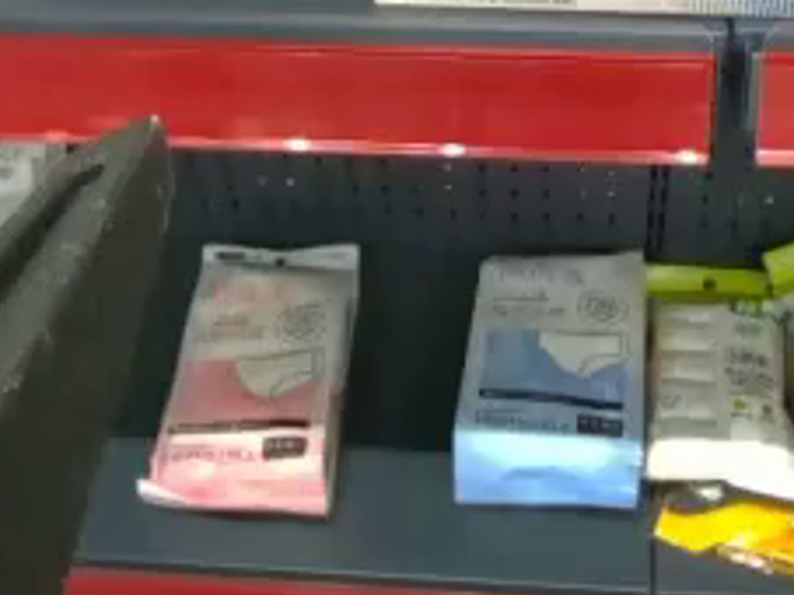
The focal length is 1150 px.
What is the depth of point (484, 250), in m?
0.900
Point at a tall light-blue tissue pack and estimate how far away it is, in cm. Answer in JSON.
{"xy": [547, 439], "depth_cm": 72.2}
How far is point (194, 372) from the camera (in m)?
0.777
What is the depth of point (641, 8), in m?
0.403
